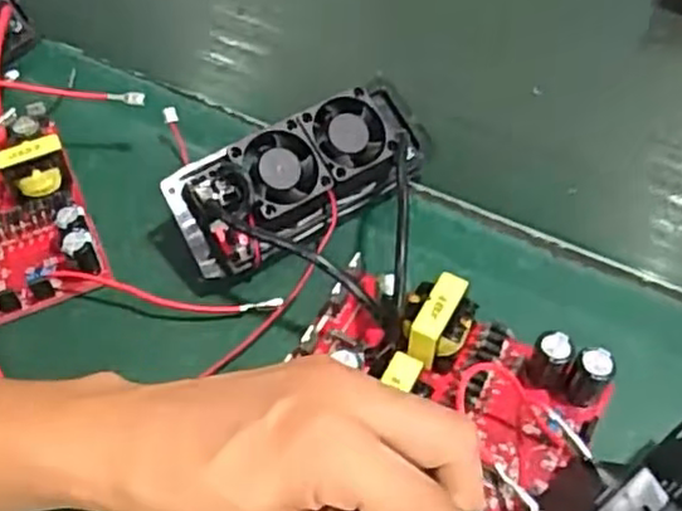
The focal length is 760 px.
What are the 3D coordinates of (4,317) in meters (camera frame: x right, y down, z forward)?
(-0.166, 0.031, 0.360)

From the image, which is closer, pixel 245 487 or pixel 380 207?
pixel 245 487

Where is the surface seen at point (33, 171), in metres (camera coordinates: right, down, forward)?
(-0.160, -0.043, 0.382)

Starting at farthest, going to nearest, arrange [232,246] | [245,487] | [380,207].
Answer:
[380,207] > [232,246] > [245,487]

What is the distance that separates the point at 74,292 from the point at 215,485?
0.174 m

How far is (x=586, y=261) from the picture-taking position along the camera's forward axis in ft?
1.278

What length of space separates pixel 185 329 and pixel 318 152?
0.354 feet

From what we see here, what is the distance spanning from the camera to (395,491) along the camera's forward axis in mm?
238

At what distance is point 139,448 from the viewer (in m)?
0.243

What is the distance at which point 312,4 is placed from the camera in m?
1.641

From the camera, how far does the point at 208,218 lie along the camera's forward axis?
14.14 inches

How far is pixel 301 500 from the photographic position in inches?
9.22

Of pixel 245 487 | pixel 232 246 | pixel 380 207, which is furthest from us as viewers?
pixel 380 207

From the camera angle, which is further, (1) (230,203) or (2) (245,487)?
(1) (230,203)

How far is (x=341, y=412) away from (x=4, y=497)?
0.126 metres

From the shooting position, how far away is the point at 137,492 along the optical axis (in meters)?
0.242

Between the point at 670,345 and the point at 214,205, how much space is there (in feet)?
0.718

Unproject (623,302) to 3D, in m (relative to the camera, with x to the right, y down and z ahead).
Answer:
(0.132, 0.022, 0.375)

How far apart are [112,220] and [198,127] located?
3.07 inches

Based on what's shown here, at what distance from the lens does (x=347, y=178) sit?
14.75 inches

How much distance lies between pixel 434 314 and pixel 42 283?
7.37 inches

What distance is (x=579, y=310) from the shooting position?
0.376 meters
